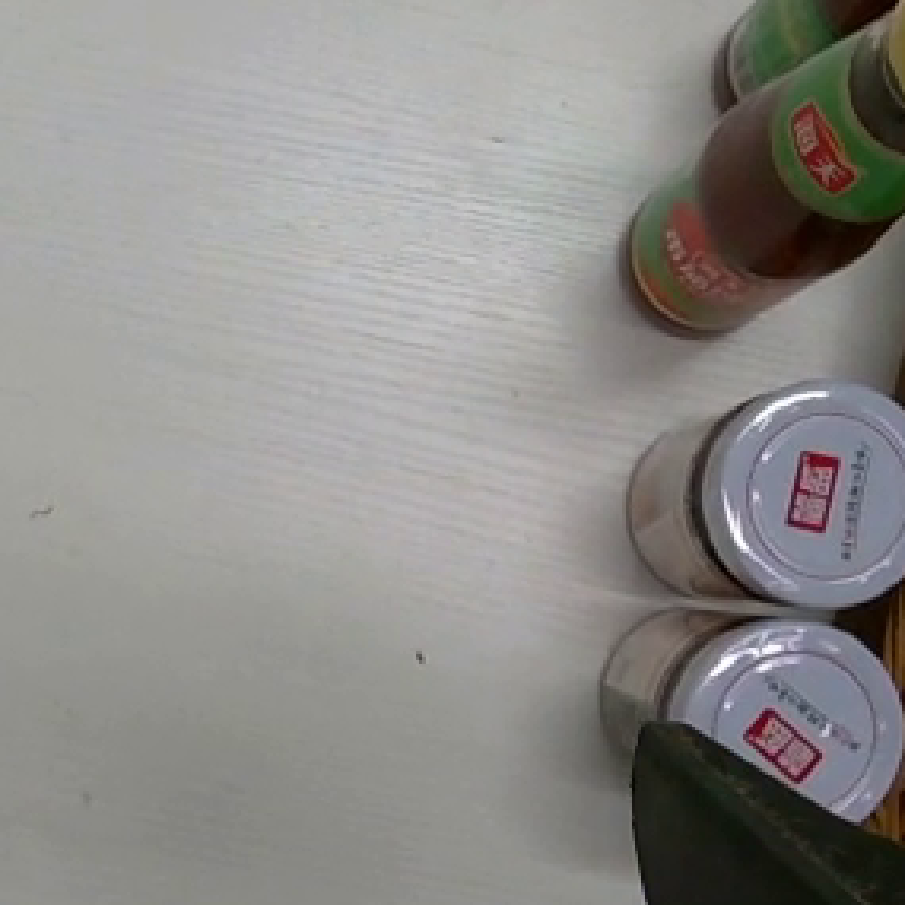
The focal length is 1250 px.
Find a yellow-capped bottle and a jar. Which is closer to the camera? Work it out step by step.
Yellow-capped bottle: at (817, 160), depth ≈ 28.0 cm
Jar: at (798, 500), depth ≈ 32.9 cm
Comparison: 28.0 < 32.9
Answer: yellow-capped bottle
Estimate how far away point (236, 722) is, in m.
0.42
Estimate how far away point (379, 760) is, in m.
0.42
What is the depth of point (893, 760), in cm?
33.2
